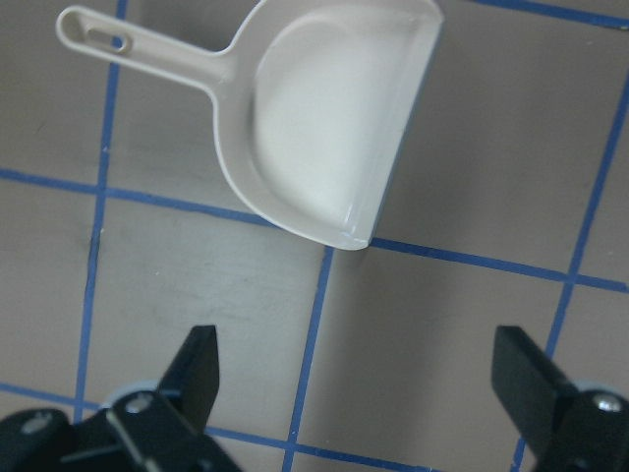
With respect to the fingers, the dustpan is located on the left.
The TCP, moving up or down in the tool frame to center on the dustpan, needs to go 4.6 inches up.
